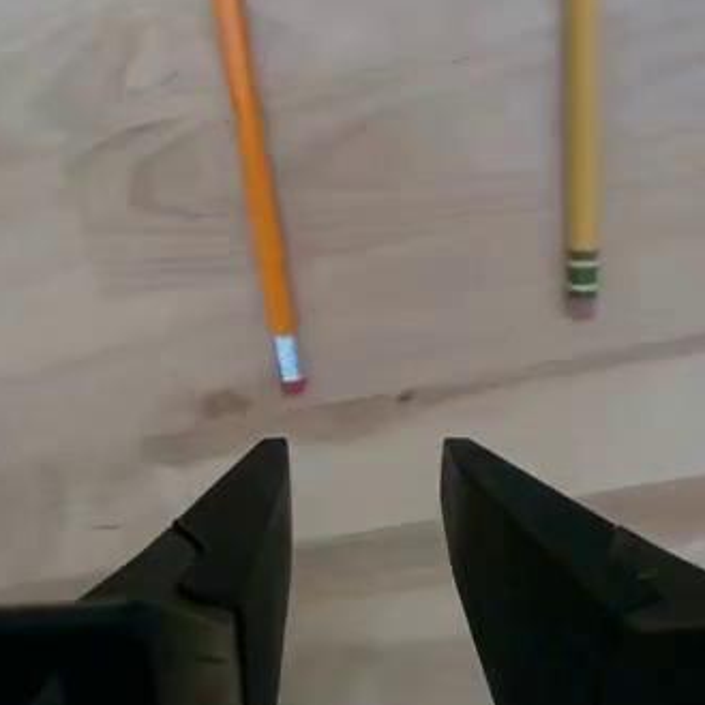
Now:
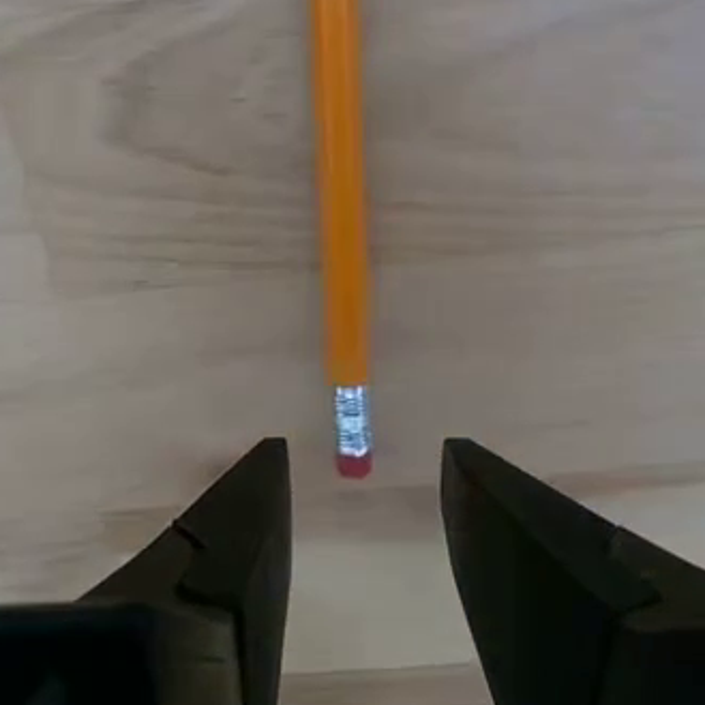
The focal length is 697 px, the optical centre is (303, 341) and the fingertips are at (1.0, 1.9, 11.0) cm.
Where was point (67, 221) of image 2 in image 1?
[110, 254]
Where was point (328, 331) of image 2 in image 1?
[267, 304]
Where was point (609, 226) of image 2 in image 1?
[427, 226]
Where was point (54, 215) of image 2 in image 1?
[102, 251]
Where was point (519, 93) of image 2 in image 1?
[360, 156]
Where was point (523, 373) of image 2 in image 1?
[392, 320]
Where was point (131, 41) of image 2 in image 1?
[141, 148]
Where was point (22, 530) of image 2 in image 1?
[92, 455]
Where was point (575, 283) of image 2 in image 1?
[413, 262]
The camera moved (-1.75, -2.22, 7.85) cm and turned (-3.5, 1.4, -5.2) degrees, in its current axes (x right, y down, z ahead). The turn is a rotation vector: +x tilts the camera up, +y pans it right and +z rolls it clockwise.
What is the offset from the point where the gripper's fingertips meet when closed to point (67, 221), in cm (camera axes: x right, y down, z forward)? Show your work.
In image 1: (110, 254)
Lens distortion: small
Corrected for the turn = (110, 254) rotated by (3.5, -1.4, 5.2) degrees = (100, 191)
Disparity in x = 100 − 67 = 33 px
Pixels from centre = 100 − 303 = -203 px
Depth = (focal length × move right − pixels from centre × move ahead) ÷ disparity = (697 × (-1.75) − (-203) × 7.85) ÷ 33 = (-1219.75 − (-1593.55)) ÷ 33 = 373.8 ÷ 33 = 11.3 cm
Right of the camera = (x − centre x) × depth ÷ focal length = (67 − 303) × 11.3 ÷ 697 = -3.8 cm
Down from the camera = (y − centre y) × depth ÷ focal length = (221 − 341) × 11.3 ÷ 697 = -1.9 cm
Offset = (right, down, depth) − fingertips = (-3.8, -1.9, 11.3) − (1.0, 1.9, 11.0) = (-4.8, -3.8, 0.3) cm
Between the fingers? no
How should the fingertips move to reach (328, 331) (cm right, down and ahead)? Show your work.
In image 1: (267, 304)
Lens distortion: small
Corrected for the turn = (267, 304) rotated by (3.5, -1.4, 5.2) degrees = (255, 257)
Disparity in y = 257 − 331 = -74 px
Pixels from centre = 257 − 341 = -84 px
Depth = (focal length × move down − pixels from centre × move ahead) ÷ disparity = (697 × (-2.22) − (-84) × 7.85) ÷ (-74) = (-1547.34 − (-659.4)) ÷ (-74) = -887.94 ÷ (-74) = 12.0 cm
Right of the camera = (x − centre x) × depth ÷ focal length = (328 − 303) × 12.0 ÷ 697 = 0.4 cm
Down from the camera = (y − centre y) × depth ÷ focal length = (331 − 341) × 12.0 ÷ 697 = -0.2 cm
Offset = (right, down, depth) − fingertips = (0.4, -0.2, 12.0) − (1.0, 1.9, 11.0) = (-0.6, -2.1, 1.0) cm
Between the fingers? no
